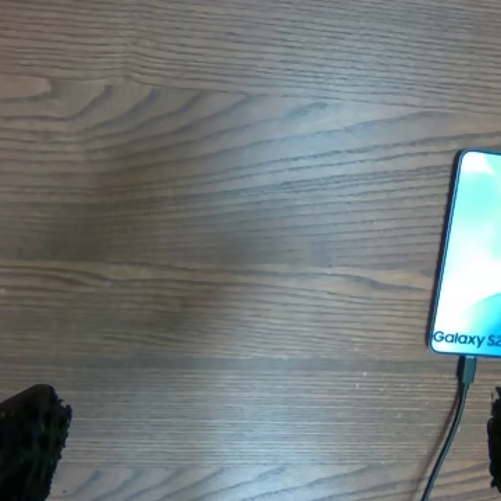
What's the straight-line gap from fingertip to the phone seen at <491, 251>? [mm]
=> I'd put it at 298 mm.
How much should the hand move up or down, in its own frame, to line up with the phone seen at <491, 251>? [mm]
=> It's 79 mm down in the gripper's frame.
